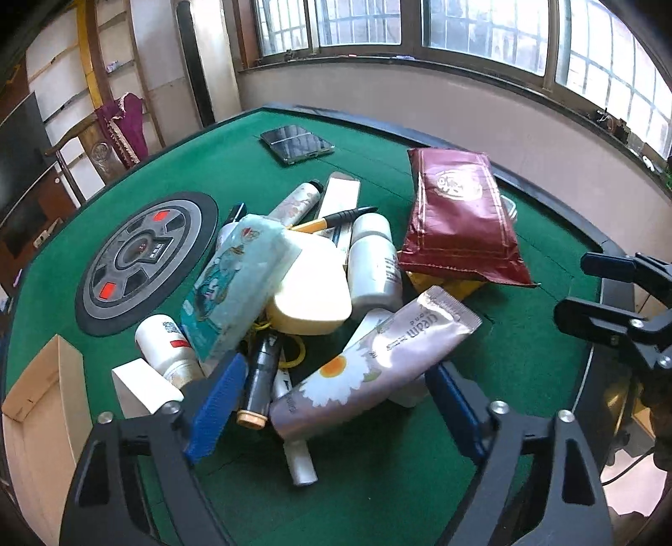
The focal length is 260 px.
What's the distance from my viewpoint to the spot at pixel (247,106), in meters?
1.590 meters
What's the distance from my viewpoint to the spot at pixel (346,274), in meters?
0.162 meters
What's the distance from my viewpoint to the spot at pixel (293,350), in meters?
0.155 meters
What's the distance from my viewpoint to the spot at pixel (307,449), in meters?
0.111 meters
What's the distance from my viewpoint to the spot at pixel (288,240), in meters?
0.114 meters
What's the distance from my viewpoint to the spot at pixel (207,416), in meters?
0.069 meters
